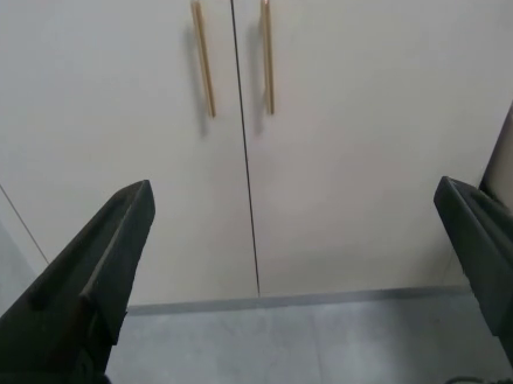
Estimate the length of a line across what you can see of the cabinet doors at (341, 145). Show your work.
Real size: about 40.7 cm
Opposite edges: (247, 145), (493, 145)
Size in pixels = 493 - 247 = 246 px
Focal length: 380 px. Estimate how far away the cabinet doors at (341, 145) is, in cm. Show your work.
Distance from the camera = focal length * real size / size in pixels = 380 * 40.7 / 246 = 62.9 cm
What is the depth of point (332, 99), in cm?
56.1
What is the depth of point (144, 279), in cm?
78.6
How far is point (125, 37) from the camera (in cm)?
48.9
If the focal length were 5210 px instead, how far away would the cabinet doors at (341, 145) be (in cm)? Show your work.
Distance from the camera = focal length * real size / size in pixels = 5210 * 40.7 / 246 = 862.0 cm
